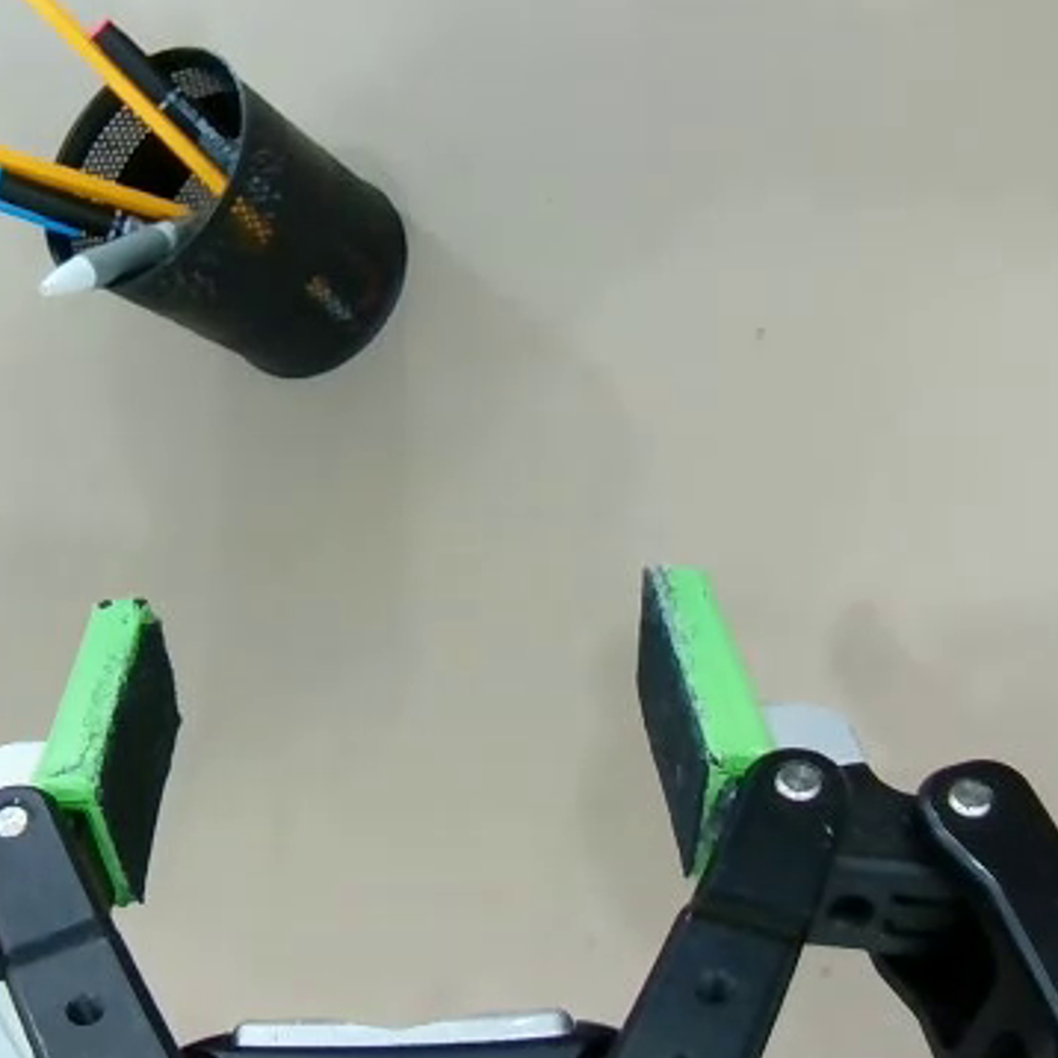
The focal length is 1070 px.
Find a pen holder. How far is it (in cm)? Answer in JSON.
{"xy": [285, 273], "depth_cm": 33.1}
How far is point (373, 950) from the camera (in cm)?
31.4
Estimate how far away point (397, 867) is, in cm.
31.8
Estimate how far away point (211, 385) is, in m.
0.406
